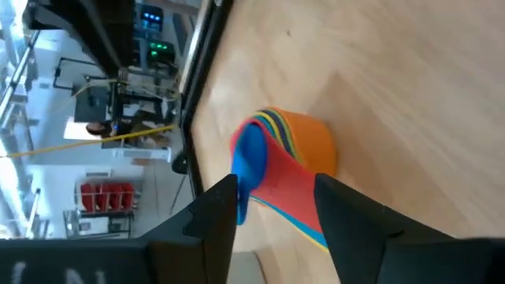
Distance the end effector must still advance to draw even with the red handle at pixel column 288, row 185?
Close to 1.7 in.
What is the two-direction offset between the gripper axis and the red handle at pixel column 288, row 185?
Go 0.4 in to the right and 0.9 in down.
